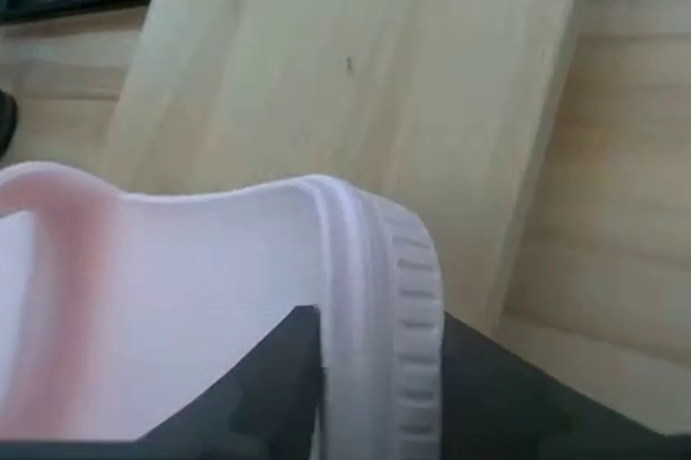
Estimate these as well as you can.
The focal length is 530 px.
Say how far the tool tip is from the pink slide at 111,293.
~10.9 centimetres.
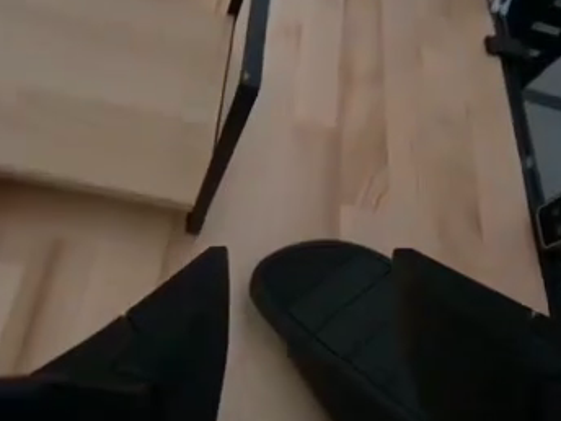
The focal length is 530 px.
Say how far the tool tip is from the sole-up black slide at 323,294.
~26.3 centimetres.
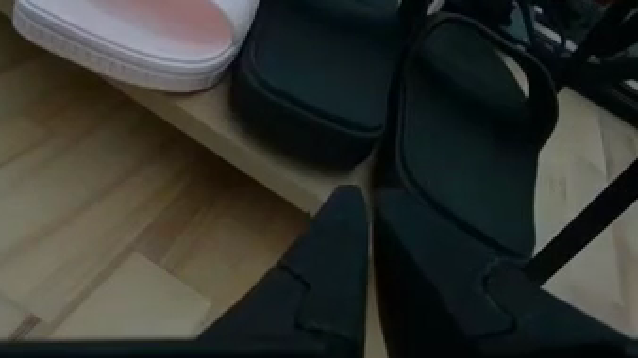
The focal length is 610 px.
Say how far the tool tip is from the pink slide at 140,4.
~21.5 centimetres.
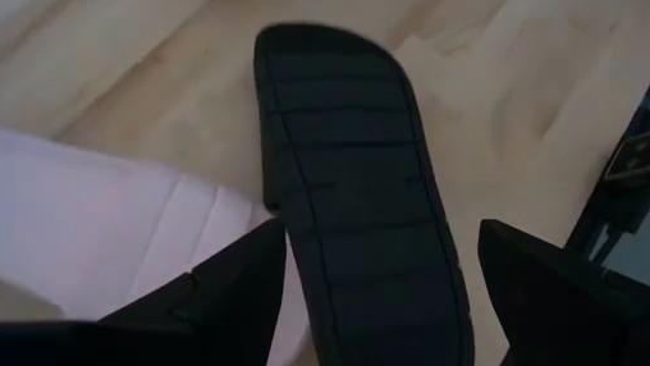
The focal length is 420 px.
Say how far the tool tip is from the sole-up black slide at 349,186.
~12.4 centimetres.
